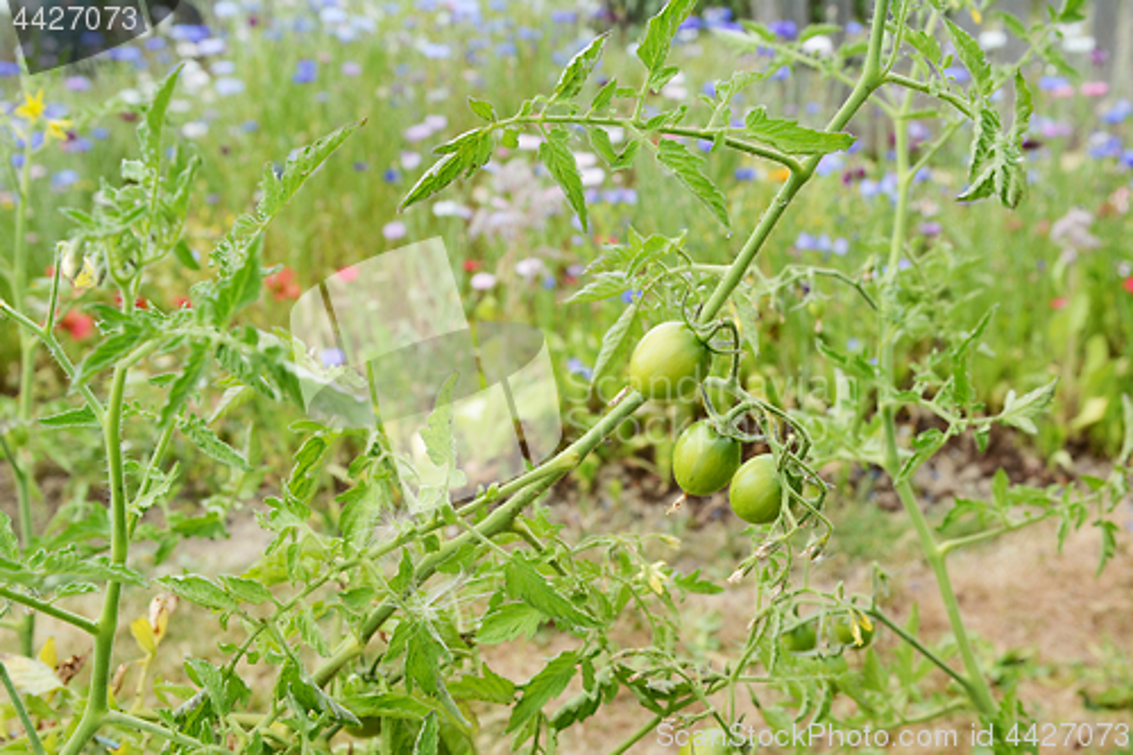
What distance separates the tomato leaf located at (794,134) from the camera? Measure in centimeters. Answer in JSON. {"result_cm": 56.3}
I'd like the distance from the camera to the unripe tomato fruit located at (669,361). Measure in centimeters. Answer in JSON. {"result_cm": 59.3}
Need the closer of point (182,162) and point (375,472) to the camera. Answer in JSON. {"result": "point (182,162)"}
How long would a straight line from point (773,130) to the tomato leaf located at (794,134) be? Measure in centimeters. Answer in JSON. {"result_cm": 0.9}
